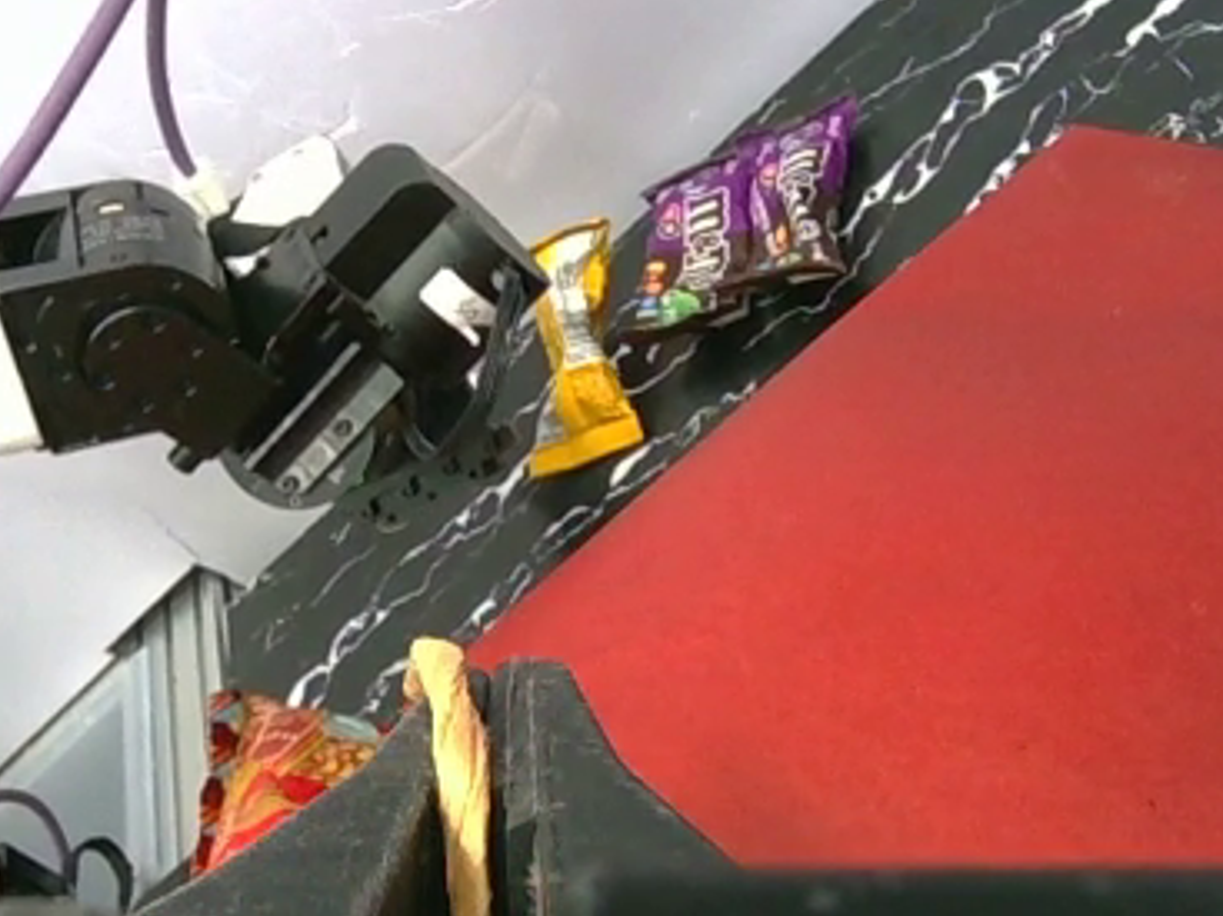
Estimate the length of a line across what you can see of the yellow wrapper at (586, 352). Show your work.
Physical size ≈ 12.0 cm
Edges: (586, 224), (586, 464)
Size in pixels = 464 − 224 = 240 px
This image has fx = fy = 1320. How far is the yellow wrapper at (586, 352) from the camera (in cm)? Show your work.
Distance = focal length × physical size ÷ size in pixels = 1320 × 12.0 ÷ 240 = 66.0 cm
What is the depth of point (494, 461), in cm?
54.2
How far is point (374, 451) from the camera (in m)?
0.453
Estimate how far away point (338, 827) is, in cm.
9.2
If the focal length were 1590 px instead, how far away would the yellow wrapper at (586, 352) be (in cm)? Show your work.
Distance = focal length × physical size ÷ size in pixels = 1590 × 12.0 ÷ 240 = 79.5 cm
